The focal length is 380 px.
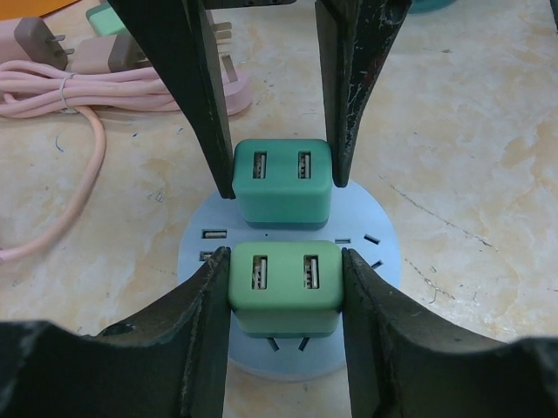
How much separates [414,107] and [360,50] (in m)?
0.171

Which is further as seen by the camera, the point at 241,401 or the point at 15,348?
the point at 241,401

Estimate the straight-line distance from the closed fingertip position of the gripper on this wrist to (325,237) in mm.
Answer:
41

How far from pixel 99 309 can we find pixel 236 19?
10.73 inches

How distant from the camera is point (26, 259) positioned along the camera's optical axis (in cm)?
23.3

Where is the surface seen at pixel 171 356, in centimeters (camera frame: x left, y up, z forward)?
(1.9, -2.5, 6.5)

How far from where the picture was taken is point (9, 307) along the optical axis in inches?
8.54

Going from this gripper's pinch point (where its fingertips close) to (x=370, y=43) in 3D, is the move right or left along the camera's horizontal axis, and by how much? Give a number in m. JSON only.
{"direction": "right", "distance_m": 0.024}

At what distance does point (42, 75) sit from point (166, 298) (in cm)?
28.7

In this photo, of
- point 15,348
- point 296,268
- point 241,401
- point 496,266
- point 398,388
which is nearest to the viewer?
point 15,348

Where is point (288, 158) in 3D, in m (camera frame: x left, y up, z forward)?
(-0.004, 0.020, 0.152)

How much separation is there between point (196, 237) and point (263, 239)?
34 millimetres

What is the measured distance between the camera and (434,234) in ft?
0.701

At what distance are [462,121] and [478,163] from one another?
37mm

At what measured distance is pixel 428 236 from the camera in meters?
0.213

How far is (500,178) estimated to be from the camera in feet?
0.751

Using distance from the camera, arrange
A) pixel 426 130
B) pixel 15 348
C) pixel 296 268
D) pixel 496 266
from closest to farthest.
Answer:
pixel 15 348, pixel 296 268, pixel 496 266, pixel 426 130

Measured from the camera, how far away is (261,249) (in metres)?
0.133

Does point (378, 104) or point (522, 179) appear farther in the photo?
point (378, 104)

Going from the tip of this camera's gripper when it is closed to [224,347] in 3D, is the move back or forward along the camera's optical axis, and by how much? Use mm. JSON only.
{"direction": "back", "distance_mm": 30}

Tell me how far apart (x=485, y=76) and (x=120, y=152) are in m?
0.274

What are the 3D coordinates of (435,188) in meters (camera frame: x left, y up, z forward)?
(-0.097, 0.013, 0.230)

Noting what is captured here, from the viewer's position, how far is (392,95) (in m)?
0.275

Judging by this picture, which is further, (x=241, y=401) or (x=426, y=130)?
(x=426, y=130)

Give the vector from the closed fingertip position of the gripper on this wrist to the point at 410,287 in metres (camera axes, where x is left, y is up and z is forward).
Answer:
(-0.067, -0.023, 0.050)

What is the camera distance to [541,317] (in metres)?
0.184

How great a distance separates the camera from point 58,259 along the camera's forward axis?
0.755 feet
